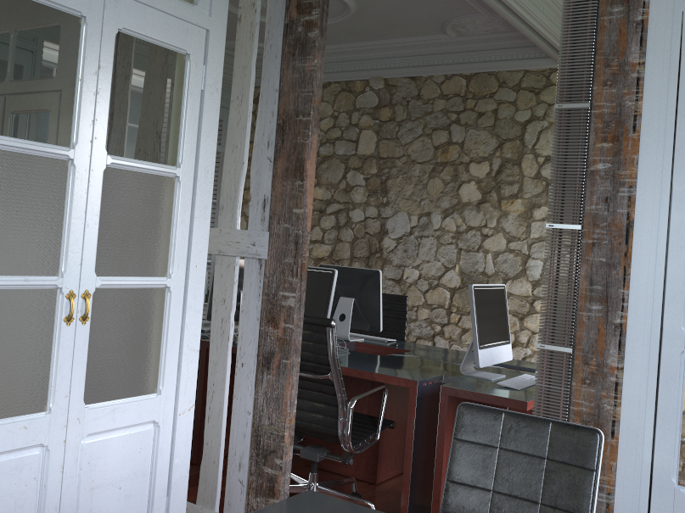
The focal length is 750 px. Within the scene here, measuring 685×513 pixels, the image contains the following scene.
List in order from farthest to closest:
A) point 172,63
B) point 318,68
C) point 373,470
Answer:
point 373,470 > point 318,68 > point 172,63

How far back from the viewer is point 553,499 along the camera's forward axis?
213 centimetres

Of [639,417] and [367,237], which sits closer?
[639,417]

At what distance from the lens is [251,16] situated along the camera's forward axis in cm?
334

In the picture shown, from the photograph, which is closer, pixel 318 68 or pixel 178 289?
pixel 178 289

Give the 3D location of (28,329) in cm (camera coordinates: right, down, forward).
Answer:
(-101, 24, 240)

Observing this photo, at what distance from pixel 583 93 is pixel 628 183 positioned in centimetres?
33

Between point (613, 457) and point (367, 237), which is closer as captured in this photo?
point (613, 457)

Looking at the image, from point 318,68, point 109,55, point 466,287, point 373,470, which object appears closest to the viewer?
point 109,55

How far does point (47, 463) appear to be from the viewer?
2.50m

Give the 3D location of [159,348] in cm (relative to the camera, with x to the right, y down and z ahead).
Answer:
(-71, 36, 290)

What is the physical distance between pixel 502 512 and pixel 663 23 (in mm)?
1559

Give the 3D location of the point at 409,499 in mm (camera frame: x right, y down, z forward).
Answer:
(323, 1180, 3722)

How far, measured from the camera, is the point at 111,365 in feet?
8.88

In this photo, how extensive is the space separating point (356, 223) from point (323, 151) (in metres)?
0.73

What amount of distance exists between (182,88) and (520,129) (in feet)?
11.1

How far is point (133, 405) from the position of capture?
2.79 m

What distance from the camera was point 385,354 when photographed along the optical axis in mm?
4878

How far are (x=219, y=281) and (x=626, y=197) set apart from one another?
1.79 metres

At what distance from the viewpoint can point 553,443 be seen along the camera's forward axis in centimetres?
218

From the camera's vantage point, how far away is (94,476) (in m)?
2.68

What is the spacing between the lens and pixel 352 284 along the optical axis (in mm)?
5023

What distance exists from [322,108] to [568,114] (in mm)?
4262
